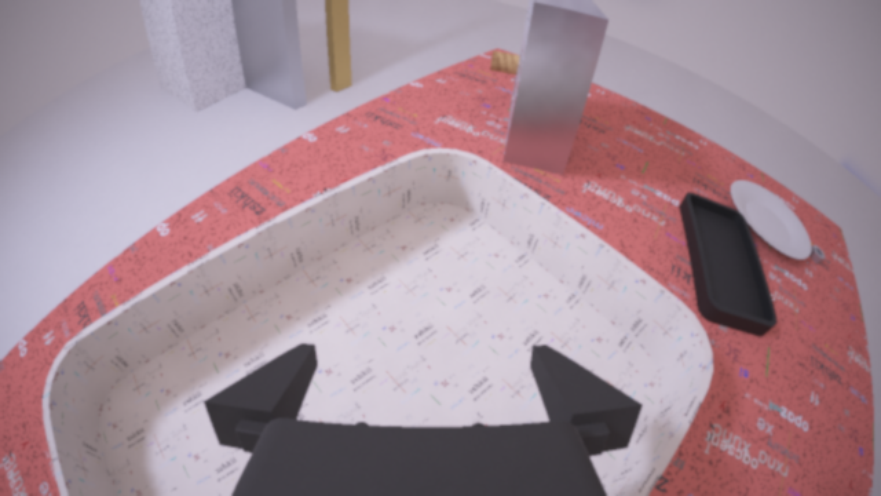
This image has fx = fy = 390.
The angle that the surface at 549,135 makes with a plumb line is 0°.
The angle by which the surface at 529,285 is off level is 0°.
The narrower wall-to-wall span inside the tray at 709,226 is 0.087 metres.
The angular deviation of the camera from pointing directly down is 42°.
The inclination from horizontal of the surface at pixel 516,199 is 90°.
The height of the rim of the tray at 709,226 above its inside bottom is 0.014 metres.
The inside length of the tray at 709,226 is 0.175 metres.
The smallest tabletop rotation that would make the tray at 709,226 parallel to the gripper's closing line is 71°.
